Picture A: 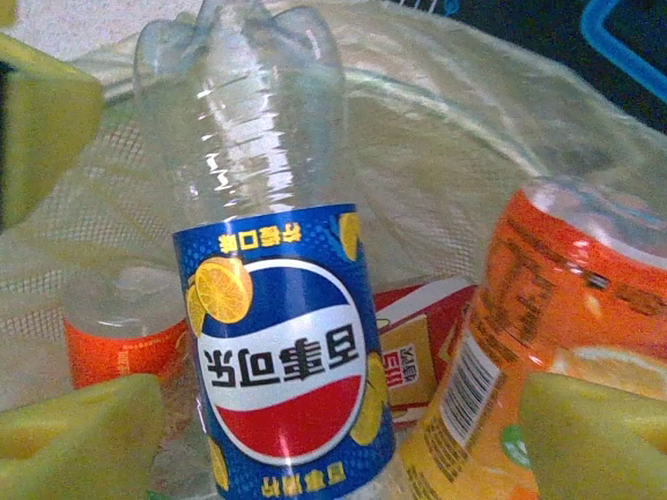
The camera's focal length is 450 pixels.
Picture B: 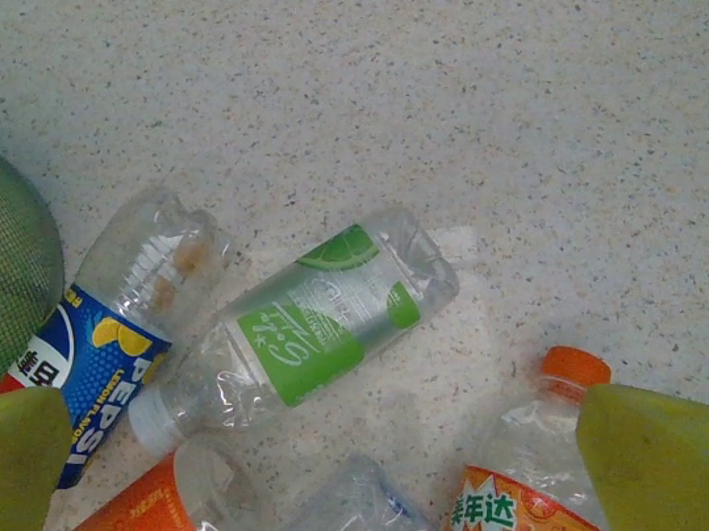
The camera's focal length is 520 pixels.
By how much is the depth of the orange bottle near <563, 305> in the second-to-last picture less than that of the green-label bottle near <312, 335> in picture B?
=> 11.4 centimeters
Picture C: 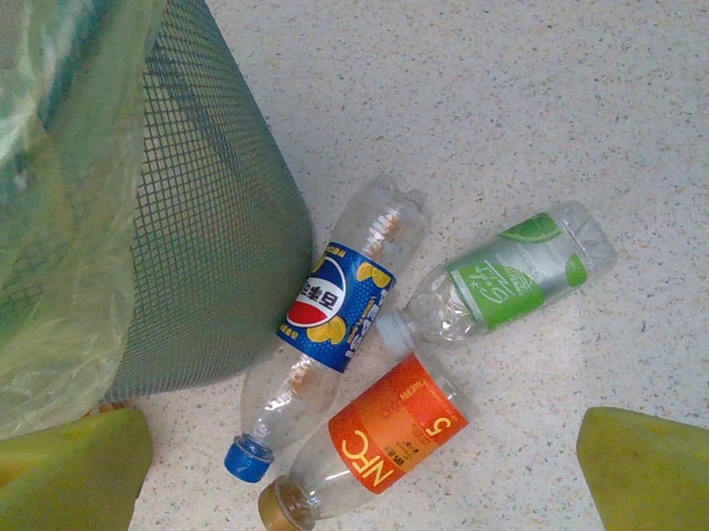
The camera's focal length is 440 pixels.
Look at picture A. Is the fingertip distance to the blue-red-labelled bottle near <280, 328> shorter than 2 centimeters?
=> nope
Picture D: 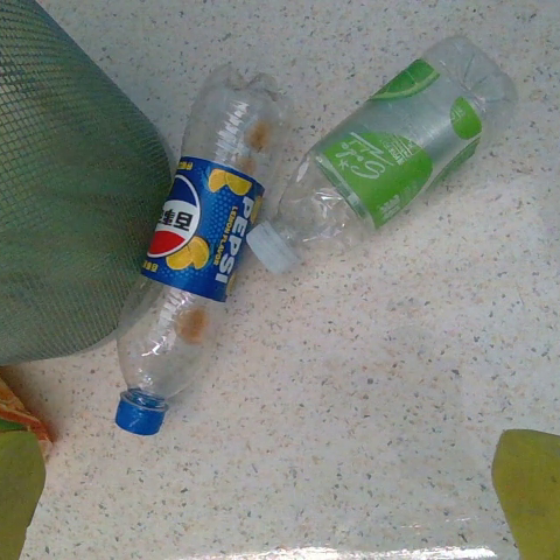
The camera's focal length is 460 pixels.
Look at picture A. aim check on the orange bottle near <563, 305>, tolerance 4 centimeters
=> nope
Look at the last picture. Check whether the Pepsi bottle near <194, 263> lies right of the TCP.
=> nope
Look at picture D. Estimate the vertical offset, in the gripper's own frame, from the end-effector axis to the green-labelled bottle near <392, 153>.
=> up: 2.8 centimeters
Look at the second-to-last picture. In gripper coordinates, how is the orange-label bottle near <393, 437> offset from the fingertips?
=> right: 2.1 centimeters, down: 13.5 centimeters, forward: 12.2 centimeters
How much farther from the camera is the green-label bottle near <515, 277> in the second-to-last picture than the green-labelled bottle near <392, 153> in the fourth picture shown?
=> 4.0 centimeters
